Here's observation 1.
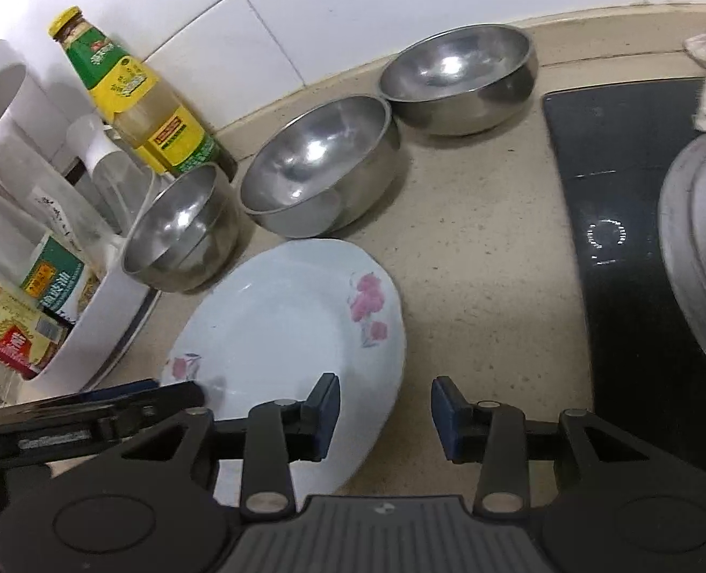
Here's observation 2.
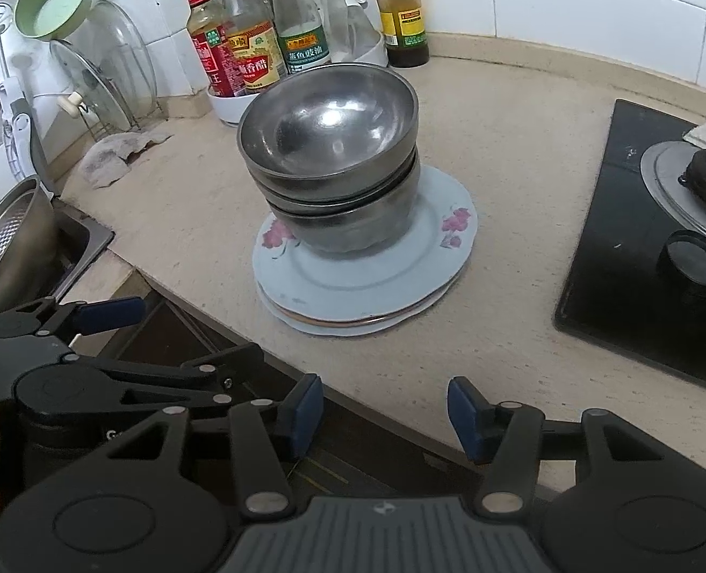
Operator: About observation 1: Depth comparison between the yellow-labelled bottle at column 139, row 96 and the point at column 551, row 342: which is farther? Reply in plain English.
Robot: It's the yellow-labelled bottle at column 139, row 96.
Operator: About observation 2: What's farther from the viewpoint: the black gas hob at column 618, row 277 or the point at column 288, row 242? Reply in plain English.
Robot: The farther one is the point at column 288, row 242.
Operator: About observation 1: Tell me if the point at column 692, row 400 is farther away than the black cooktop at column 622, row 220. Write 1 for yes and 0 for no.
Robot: 0
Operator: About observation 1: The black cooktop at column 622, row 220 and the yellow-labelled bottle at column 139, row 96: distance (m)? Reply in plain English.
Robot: Roughly 0.396 meters in a straight line.
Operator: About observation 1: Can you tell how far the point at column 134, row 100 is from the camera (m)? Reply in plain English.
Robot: Depth: 0.306 meters.
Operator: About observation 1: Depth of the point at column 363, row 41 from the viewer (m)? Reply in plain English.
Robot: Roughly 0.304 meters.
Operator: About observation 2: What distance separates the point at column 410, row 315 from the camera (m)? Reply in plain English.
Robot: It's 0.269 meters away.
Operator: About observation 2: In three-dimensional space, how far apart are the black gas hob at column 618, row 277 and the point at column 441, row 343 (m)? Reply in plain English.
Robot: They're about 0.148 meters apart.
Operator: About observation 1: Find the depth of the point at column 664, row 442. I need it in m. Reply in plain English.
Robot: Depth: 0.097 meters.
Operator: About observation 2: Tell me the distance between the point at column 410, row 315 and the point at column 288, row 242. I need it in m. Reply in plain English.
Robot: Close to 0.122 meters.
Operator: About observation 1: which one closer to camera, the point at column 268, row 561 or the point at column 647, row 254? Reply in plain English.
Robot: The point at column 268, row 561 is nearer.
